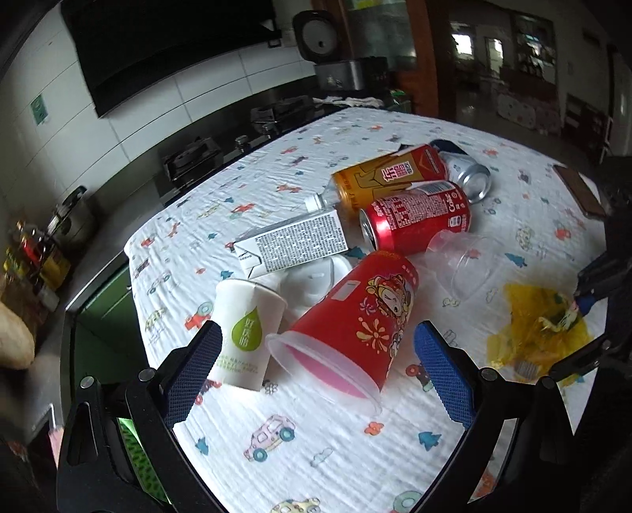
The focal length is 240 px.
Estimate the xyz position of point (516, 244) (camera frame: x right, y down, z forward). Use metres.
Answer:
(0.240, -0.013, 0.223)

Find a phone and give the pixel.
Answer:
(578, 195)

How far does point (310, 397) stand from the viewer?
0.18 m

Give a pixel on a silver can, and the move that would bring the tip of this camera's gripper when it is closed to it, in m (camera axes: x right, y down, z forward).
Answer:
[468, 178], offset (0.184, -0.129, 0.117)

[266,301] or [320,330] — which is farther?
[266,301]

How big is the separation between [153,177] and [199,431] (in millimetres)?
1014

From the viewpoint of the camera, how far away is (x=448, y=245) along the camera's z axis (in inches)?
7.62

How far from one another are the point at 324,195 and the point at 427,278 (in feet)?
0.50

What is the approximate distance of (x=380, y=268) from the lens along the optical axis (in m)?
0.18

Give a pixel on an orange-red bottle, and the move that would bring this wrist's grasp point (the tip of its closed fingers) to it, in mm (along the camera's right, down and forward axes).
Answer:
(391, 174), offset (85, -128, 133)

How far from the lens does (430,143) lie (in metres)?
0.32

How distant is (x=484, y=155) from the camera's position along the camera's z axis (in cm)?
36.6

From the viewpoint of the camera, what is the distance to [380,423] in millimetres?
150

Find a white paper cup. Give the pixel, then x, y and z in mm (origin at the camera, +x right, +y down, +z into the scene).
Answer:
[247, 332], at (-53, 58, 172)

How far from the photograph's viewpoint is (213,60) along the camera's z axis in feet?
2.46

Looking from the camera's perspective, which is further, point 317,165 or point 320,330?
point 317,165

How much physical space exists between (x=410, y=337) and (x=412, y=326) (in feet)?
0.04

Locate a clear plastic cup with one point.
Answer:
(462,264)

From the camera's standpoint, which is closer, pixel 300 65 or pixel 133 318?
pixel 133 318

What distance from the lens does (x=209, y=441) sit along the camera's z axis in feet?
0.51

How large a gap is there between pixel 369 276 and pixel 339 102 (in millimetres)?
913

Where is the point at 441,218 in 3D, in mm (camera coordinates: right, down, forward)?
(118, -35, 210)

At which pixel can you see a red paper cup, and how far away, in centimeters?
[356, 328], 13.5 centimeters
